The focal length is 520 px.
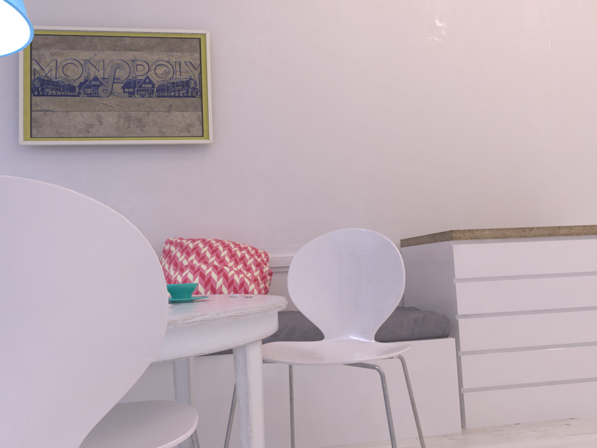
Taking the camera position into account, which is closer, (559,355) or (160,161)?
(559,355)

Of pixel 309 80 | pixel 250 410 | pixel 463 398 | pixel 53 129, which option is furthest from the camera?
pixel 309 80

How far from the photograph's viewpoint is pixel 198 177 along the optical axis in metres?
2.81

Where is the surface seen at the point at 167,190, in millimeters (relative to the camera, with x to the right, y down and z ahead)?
(-706, -180, 2775)

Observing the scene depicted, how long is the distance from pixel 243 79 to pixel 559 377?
217 centimetres

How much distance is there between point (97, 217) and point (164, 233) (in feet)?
6.80

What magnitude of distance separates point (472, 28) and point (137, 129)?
2.07 m

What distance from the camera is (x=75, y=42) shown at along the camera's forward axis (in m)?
2.71

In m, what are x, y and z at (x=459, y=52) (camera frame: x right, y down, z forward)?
(0.97, -1.03, 3.11)

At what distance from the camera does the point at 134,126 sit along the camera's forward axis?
8.91ft

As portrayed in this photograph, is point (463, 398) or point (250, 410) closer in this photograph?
point (250, 410)

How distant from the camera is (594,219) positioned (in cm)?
314

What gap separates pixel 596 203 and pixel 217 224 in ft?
7.51

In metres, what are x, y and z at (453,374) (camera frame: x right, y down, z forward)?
(0.64, 0.62, 2.15)

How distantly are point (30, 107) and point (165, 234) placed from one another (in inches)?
36.9

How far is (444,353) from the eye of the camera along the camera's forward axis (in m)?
2.15

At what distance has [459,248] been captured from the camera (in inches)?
88.8

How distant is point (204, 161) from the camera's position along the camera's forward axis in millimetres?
2821

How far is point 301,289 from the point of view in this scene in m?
1.89

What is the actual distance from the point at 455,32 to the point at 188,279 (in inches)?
85.3

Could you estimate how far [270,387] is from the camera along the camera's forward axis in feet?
6.66

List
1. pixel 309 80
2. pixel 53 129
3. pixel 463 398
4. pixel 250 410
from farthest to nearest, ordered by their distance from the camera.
1. pixel 309 80
2. pixel 53 129
3. pixel 463 398
4. pixel 250 410

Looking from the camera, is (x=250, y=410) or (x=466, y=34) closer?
(x=250, y=410)
